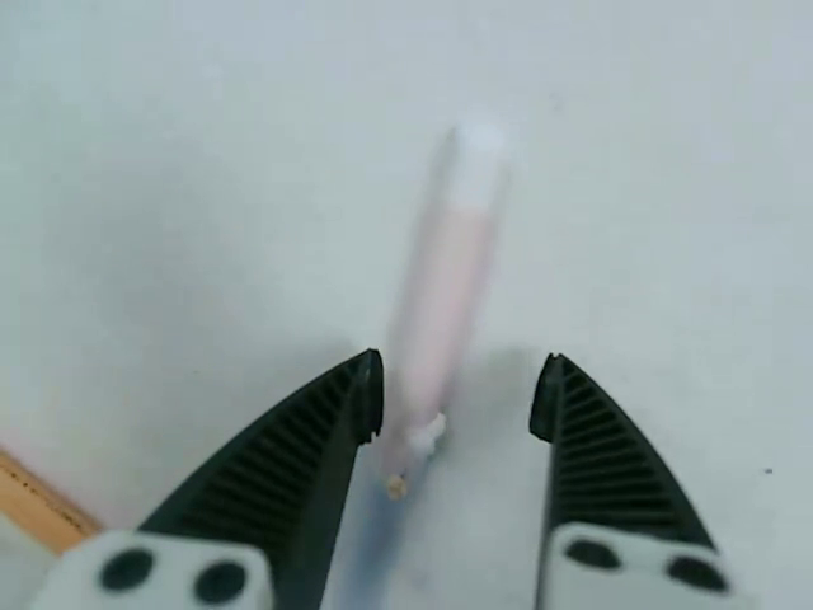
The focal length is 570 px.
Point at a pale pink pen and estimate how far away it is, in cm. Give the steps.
Position in the image: (452, 257)
Opposite edges: (388, 491), (490, 124)
Apparent size = sqrt((490 - 388)^2 + (491 - 124)^2) = 381 px
True size ≈ 9.7 cm
Depth = focal length * true size / apparent size = 570 * 9.7 / 381 = 14.5 cm
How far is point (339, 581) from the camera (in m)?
0.167
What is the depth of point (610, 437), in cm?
10.1
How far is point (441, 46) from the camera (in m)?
0.135
